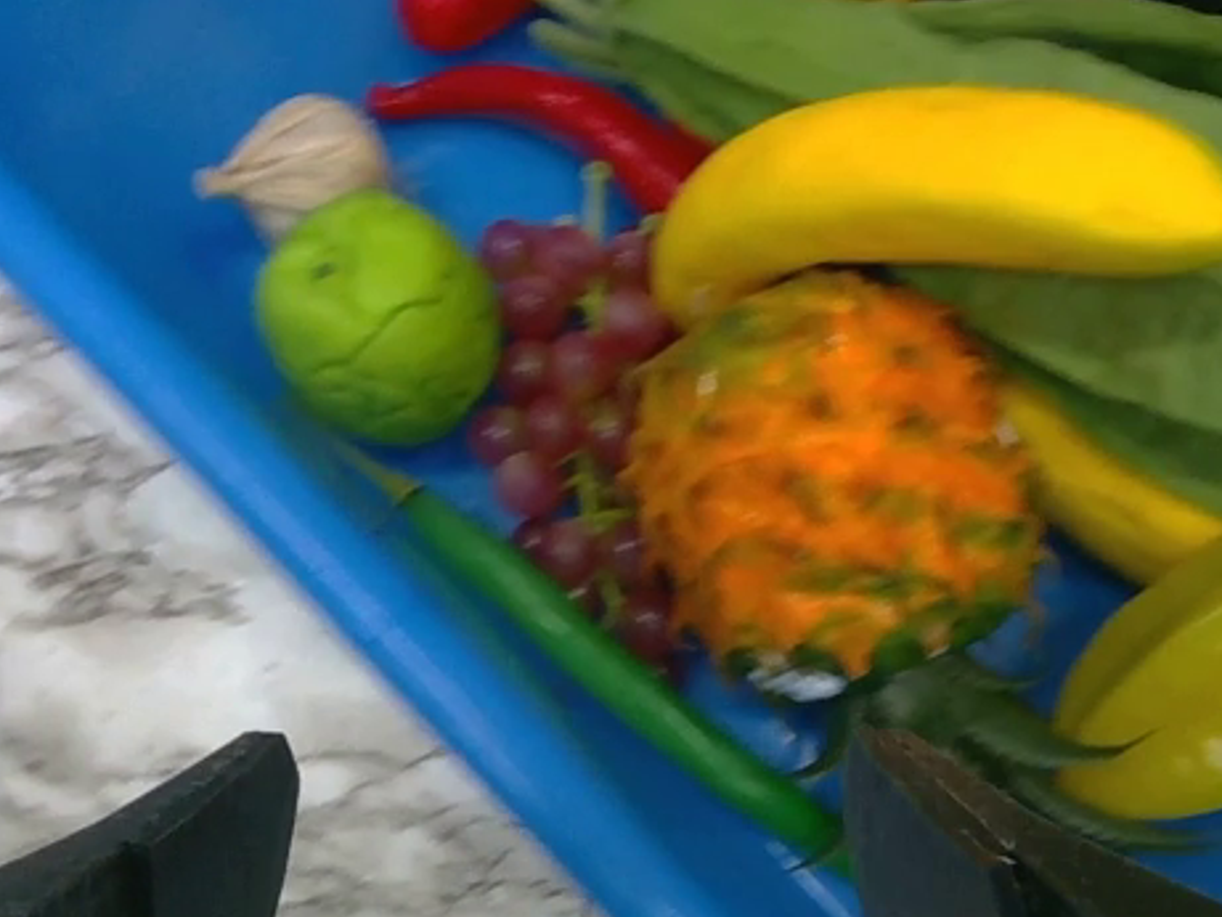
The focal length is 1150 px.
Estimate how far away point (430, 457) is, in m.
0.346
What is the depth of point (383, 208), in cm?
30.4
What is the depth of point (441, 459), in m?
0.346
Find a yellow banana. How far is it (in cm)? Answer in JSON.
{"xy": [939, 176], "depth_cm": 23.5}
